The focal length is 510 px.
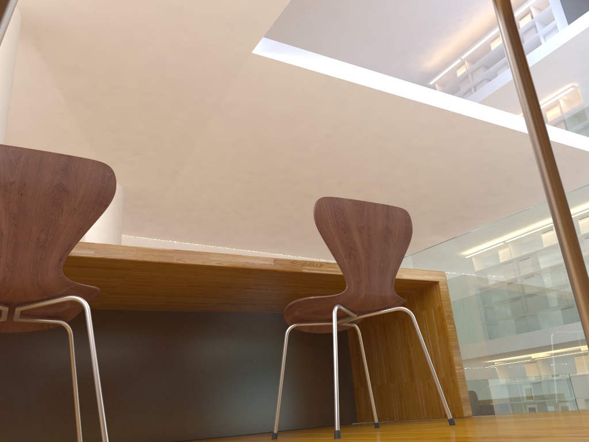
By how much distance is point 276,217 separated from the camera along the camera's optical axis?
787cm

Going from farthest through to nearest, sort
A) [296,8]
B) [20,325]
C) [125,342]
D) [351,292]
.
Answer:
[296,8] → [125,342] → [351,292] → [20,325]

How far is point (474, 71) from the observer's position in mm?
10520

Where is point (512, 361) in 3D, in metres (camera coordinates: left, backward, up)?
(-0.87, -2.02, -0.56)

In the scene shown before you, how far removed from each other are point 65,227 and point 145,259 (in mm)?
460

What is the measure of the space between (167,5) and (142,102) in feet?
4.18

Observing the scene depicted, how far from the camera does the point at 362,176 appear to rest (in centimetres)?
681

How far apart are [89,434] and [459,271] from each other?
1691 millimetres

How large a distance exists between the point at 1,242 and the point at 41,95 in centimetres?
426

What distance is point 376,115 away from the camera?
5.52m

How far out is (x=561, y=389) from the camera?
185cm

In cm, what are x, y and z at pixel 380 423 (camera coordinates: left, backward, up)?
(-38, -223, -89)

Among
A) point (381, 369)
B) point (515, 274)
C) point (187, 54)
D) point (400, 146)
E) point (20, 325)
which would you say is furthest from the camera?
point (400, 146)

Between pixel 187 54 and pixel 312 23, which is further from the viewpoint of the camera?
pixel 312 23

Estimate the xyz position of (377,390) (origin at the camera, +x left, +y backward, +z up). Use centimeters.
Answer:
(-41, -251, -83)

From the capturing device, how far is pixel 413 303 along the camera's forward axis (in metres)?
2.35

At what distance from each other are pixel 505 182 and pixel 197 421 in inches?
236

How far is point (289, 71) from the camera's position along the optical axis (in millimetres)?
4838

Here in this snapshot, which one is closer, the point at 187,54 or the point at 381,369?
the point at 381,369

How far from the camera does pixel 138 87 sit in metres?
4.85

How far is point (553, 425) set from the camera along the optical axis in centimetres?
111

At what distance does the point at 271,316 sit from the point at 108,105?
11.2ft

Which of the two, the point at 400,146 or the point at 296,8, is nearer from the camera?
the point at 400,146
